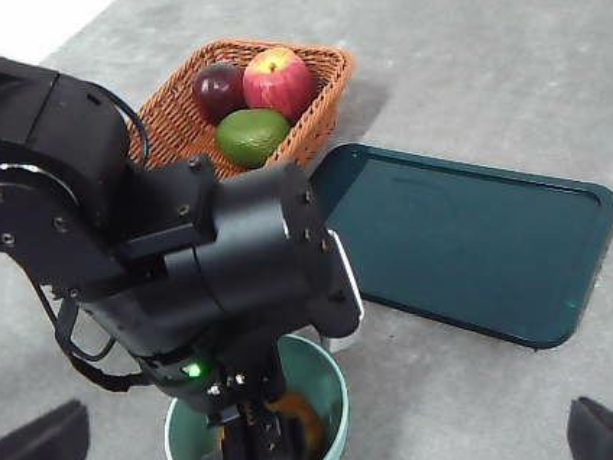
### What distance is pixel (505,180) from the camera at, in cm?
56.1 centimeters

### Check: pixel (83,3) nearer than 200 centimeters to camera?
yep

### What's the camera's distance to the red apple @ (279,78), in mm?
628 millimeters

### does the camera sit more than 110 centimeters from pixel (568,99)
nope

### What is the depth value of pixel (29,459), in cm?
10.1 centimeters

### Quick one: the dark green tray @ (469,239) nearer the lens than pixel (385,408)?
nope

